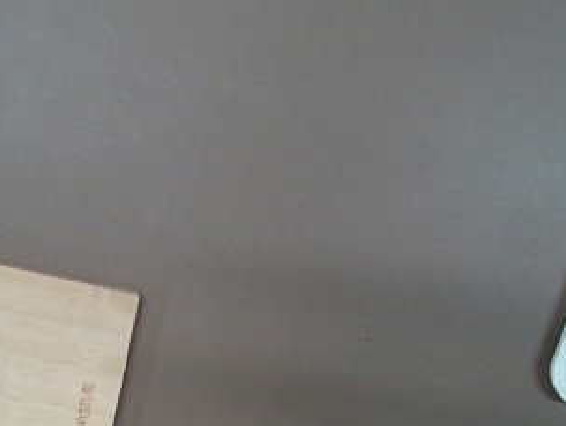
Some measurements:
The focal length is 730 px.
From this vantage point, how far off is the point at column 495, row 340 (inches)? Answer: 25.8 inches
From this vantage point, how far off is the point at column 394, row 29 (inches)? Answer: 24.5 inches
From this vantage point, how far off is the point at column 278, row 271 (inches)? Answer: 24.5 inches
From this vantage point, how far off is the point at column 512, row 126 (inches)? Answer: 25.3 inches
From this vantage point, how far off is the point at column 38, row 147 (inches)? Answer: 23.0 inches
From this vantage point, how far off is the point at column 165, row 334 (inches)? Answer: 24.0 inches
